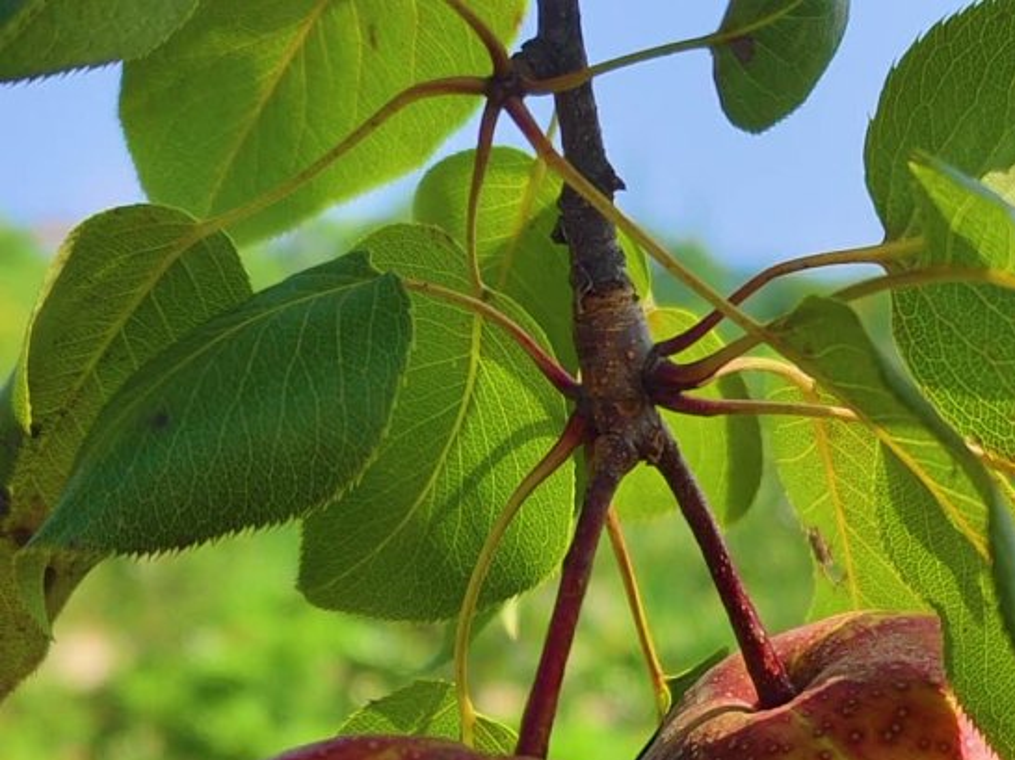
Which object, the sunlit leaf located at [443, 461] or the pear stem located at [569, 601], has more distance to the camera?
1. the pear stem
2. the sunlit leaf
2

The pear stem located at [569, 601] length?
1. 3.5 inches
2. 1.6 inches
2

Report the depth value at the large green leaf located at [969, 569].
1. 14.2 inches
2. 26.2 inches
1

